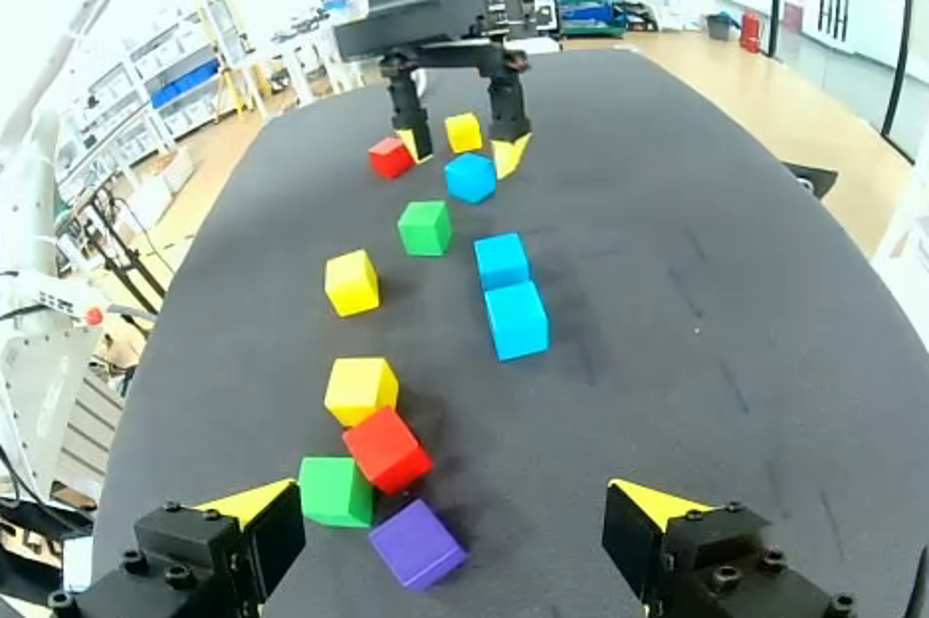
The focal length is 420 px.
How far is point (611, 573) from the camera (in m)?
0.166
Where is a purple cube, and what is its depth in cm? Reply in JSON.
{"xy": [412, 541], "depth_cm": 16.4}
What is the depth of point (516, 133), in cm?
27.8
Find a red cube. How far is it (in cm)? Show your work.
Pixel: (383, 444)
Opposite edges: (364, 420), (409, 483)
Size in the image = √((409 − 364)² + (483 − 420)²) = 77 px
True size ≈ 3.9 cm
Distance = focal length × true size ÷ size in the image = 420 × 3.9 ÷ 77 = 21.3 cm
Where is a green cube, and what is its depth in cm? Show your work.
Pixel: (422, 224)
Opposite edges: (399, 227), (450, 227)
Size in the image = 450 − 399 = 51 px
True size ≈ 3.8 cm
Distance = focal length × true size ÷ size in the image = 420 × 3.8 ÷ 51 = 31.3 cm
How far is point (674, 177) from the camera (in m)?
0.331
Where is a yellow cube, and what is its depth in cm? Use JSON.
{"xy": [351, 286], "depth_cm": 27.2}
